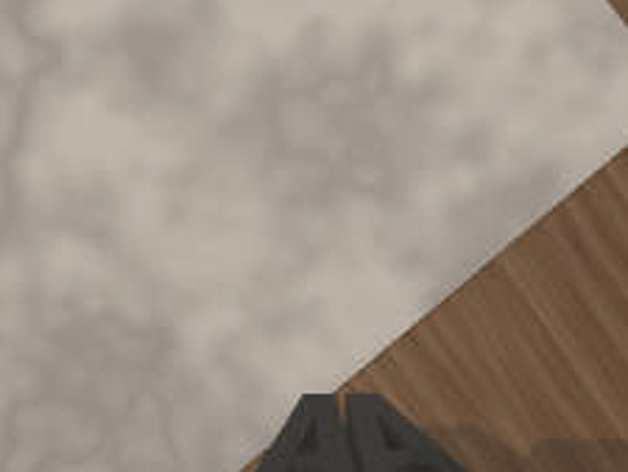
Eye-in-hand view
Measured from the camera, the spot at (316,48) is 166 mm away.
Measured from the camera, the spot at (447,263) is 179 mm away.
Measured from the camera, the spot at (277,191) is 173 mm away.
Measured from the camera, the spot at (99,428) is 183 mm away.
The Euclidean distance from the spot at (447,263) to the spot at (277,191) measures 33 mm.
